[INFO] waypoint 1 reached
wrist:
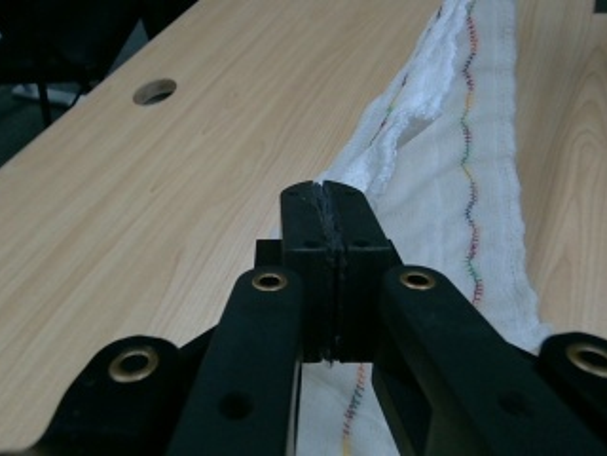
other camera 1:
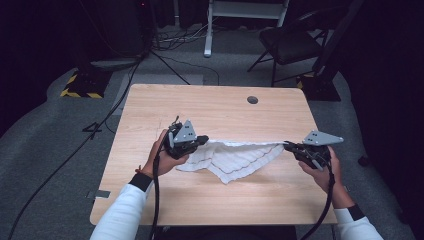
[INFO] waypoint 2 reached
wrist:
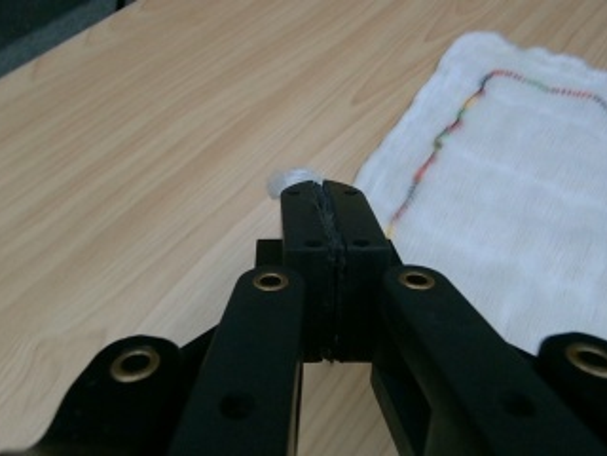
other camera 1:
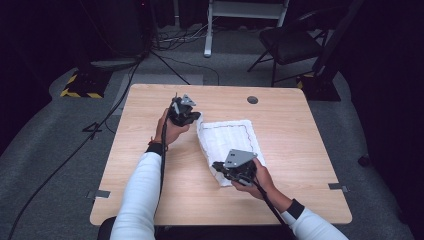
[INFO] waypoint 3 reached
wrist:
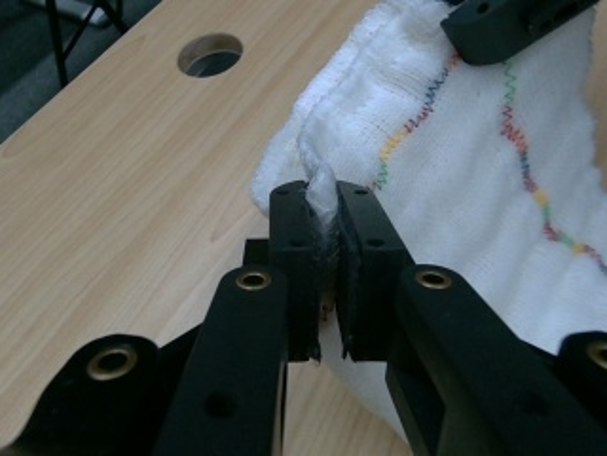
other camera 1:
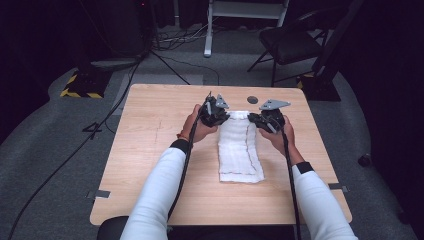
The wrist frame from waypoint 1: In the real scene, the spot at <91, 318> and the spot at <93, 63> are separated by 104 cm, point to point.
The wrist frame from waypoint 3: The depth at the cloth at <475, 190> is 15 cm.
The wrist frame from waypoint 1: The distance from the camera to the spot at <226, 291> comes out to 27 cm.
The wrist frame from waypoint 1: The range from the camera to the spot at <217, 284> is 27 cm.
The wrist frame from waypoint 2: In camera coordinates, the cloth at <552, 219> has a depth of 20 cm.
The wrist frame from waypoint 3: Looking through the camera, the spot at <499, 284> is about 17 cm away.
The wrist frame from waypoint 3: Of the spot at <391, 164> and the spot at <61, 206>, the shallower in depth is the spot at <391, 164>.
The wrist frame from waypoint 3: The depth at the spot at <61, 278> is 22 cm.
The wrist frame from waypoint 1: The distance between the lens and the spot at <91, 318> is 27 cm.
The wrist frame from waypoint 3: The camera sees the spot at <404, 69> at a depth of 12 cm.
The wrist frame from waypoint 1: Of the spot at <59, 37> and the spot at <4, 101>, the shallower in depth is the spot at <59, 37>.
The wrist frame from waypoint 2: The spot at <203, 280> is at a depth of 18 cm.
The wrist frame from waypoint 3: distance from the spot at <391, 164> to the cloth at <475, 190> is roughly 5 cm
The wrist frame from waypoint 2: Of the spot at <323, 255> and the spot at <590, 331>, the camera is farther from the spot at <590, 331>.
